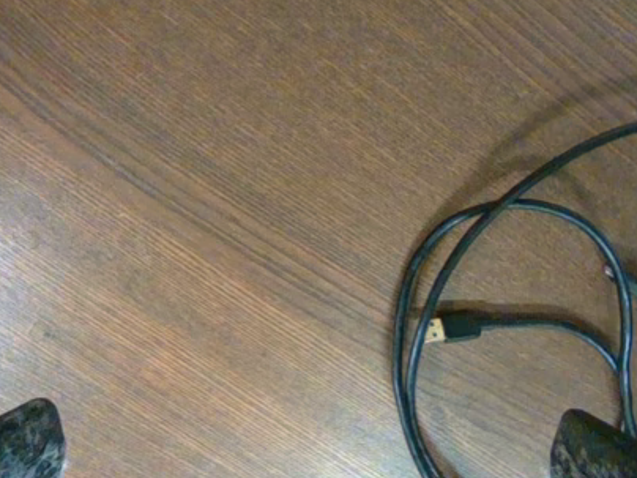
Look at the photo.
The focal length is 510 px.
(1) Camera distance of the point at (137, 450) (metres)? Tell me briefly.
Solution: Measured from the camera, the point at (137, 450) is 0.289 metres away.
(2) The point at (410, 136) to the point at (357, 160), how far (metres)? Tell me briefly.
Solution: The distance separating the point at (410, 136) and the point at (357, 160) is roughly 0.031 metres.
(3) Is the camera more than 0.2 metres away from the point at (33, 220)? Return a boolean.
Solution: True
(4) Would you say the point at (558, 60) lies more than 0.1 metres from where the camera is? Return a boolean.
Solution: True
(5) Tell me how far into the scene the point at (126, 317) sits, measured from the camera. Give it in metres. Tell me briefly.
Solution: Along the camera's viewing axis, the point at (126, 317) is 0.281 metres out.
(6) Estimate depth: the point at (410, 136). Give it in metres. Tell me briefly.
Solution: From the viewpoint of this photo, the point at (410, 136) is 0.277 metres away.
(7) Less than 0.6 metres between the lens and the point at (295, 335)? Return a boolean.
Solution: True
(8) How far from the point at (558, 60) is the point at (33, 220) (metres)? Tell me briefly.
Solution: The distance separating the point at (33, 220) and the point at (558, 60) is roughly 0.294 metres.
